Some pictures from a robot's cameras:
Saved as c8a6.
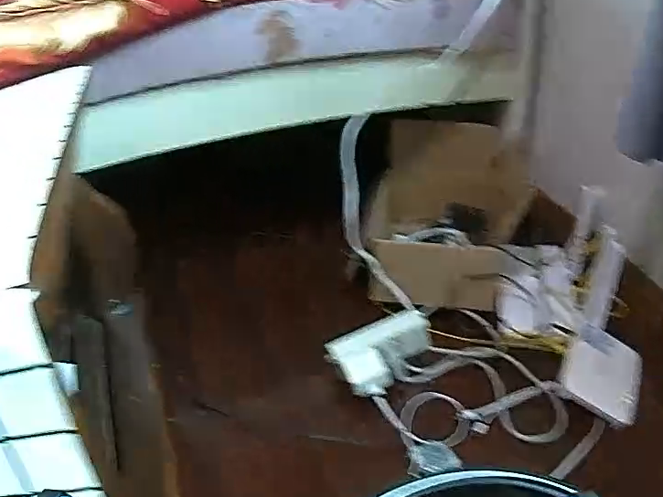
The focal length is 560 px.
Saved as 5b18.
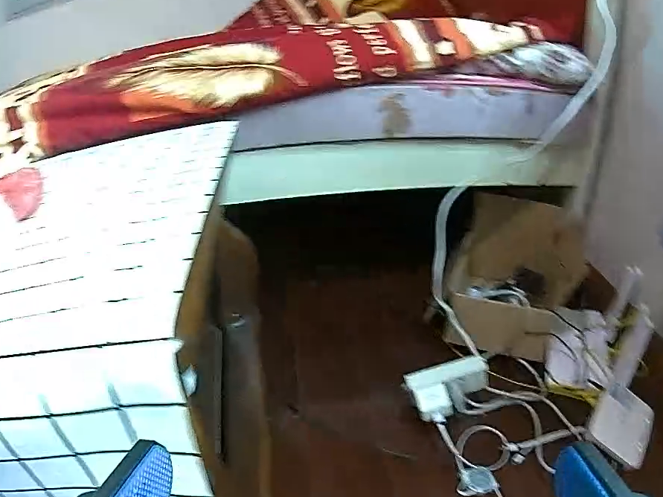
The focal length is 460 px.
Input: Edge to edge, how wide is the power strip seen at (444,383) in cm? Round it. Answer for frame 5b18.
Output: 8 centimetres
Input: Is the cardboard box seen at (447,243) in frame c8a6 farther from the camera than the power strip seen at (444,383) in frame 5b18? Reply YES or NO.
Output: YES
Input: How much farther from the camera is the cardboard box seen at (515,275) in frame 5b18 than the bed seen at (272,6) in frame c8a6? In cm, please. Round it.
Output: 30 centimetres
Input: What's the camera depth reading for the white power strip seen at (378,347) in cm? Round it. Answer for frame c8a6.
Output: 74 centimetres
